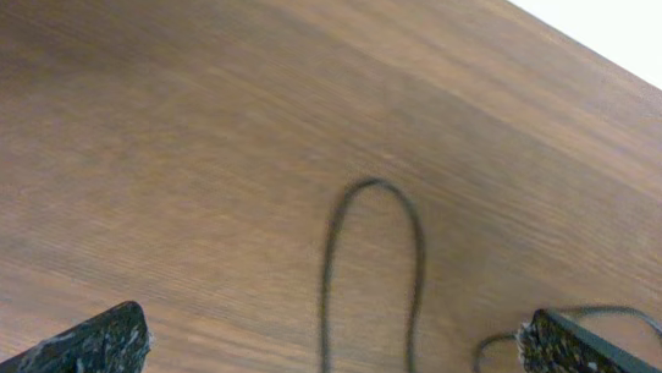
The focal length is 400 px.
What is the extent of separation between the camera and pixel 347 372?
26.6 centimetres

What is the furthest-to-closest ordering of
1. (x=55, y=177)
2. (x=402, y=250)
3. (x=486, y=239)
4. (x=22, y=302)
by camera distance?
(x=486, y=239) > (x=402, y=250) > (x=55, y=177) > (x=22, y=302)

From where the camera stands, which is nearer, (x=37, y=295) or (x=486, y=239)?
(x=37, y=295)

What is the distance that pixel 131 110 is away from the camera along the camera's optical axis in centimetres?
27.1

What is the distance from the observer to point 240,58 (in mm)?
304

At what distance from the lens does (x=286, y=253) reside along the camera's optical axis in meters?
0.28

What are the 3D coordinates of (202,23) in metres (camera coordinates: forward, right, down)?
(0.303, -0.097, -0.123)

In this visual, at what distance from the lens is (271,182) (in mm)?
286

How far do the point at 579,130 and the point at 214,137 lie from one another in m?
0.35

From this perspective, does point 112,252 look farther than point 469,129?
No

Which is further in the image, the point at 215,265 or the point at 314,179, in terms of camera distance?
the point at 314,179

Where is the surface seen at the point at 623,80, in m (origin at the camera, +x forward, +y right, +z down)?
(0.428, 0.328, -0.119)

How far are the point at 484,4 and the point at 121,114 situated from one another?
1.146ft

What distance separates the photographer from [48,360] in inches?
2.63

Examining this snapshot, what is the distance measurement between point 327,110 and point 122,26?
158 millimetres

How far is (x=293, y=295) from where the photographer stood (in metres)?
0.27

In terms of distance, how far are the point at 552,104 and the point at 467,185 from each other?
14.4cm

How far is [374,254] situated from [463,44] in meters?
0.22

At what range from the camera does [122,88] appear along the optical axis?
0.27 metres

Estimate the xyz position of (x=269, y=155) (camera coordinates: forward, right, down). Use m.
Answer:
(0.290, -0.044, -0.022)

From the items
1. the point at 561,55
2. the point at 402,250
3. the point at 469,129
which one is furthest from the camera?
the point at 561,55

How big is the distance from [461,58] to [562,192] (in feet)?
0.52

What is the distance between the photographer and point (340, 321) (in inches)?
10.77
